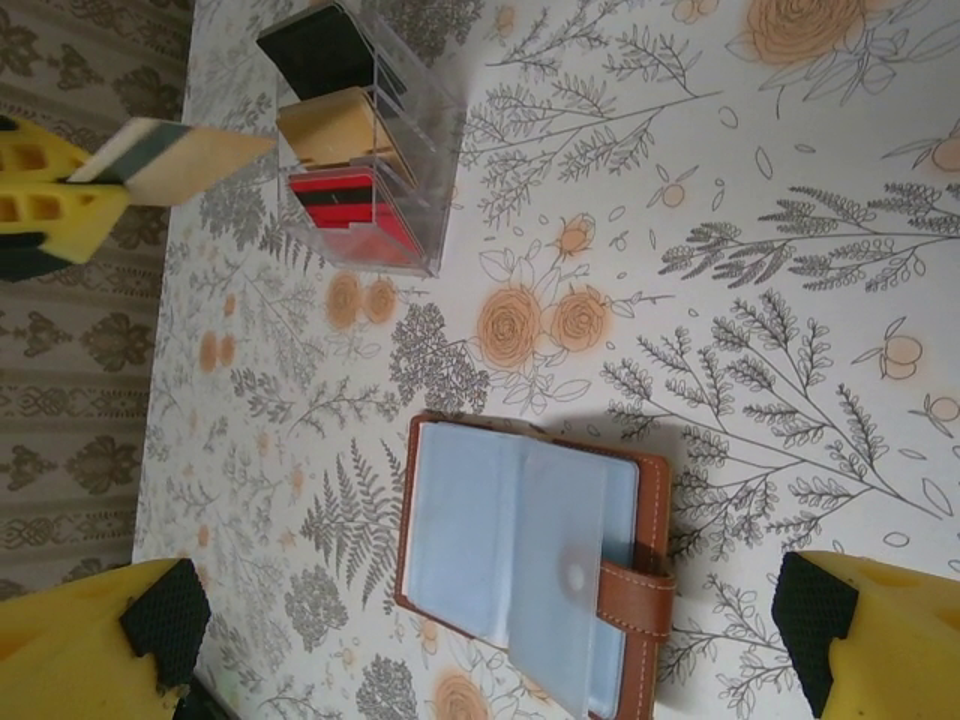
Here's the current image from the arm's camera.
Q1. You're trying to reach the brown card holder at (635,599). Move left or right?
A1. right

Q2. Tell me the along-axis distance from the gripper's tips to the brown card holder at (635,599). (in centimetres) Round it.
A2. 8 cm

